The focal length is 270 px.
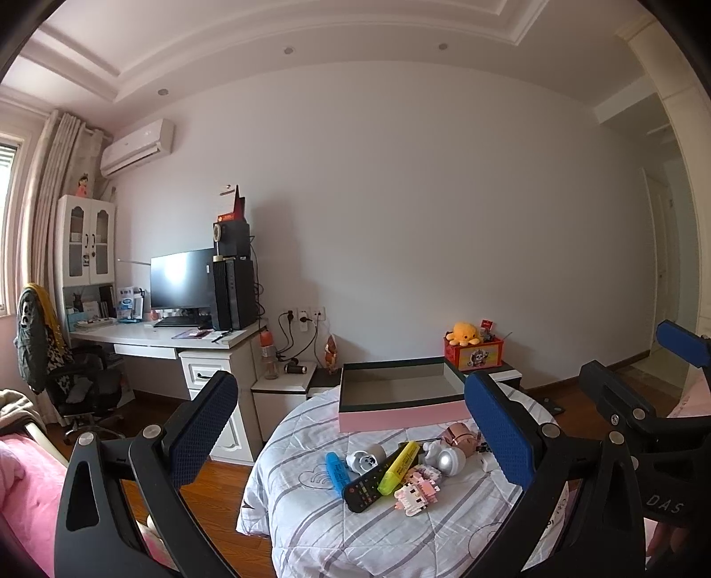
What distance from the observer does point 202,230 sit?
1640 mm

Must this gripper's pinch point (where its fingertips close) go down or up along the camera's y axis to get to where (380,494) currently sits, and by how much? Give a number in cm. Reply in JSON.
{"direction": "down", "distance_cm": 23.8}

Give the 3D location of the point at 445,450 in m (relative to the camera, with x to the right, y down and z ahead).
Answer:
(0.140, 0.229, 0.333)

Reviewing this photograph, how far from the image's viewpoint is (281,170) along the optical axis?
5.228 ft

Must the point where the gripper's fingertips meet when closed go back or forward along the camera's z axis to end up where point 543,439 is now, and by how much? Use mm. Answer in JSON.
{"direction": "back", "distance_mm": 72}

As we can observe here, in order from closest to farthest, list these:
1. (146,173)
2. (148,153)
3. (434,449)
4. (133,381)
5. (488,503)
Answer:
1. (488,503)
2. (434,449)
3. (148,153)
4. (146,173)
5. (133,381)

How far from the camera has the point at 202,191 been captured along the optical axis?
1624 mm

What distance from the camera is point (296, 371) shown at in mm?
1471

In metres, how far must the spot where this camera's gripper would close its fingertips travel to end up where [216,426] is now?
0.07

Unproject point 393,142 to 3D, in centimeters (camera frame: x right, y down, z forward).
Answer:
(28.4, -96.4, 155.8)

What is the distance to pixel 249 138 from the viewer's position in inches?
62.55

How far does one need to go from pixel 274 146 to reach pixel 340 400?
65.85 inches

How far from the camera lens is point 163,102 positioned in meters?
1.51

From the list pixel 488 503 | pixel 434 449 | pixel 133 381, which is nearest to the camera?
pixel 488 503

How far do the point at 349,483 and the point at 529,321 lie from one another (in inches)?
71.18

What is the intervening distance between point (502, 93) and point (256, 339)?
252.9 centimetres

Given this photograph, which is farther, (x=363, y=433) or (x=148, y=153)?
(x=148, y=153)

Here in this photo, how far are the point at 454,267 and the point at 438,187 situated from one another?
0.52m

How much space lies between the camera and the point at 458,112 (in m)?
1.52

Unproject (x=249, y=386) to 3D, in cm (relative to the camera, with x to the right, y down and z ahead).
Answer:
(-50.8, 47.8, 128.2)

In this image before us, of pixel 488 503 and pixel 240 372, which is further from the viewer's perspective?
pixel 240 372

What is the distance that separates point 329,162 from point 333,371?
4.191 ft

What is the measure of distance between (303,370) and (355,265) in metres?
0.67

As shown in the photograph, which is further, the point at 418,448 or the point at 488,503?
the point at 418,448

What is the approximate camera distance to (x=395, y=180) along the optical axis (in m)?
1.57

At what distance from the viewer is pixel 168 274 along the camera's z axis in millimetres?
1499

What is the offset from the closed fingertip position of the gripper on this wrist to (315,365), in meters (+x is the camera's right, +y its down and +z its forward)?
(-0.198, 0.401, 1.473)
